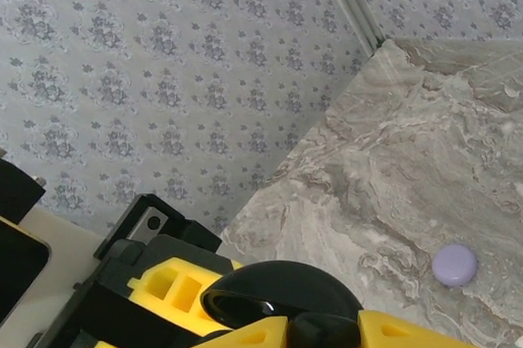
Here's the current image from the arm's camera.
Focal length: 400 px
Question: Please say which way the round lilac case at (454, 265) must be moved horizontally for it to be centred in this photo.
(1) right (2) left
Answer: (2)

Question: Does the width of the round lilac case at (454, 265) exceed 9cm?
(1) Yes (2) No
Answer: (2)

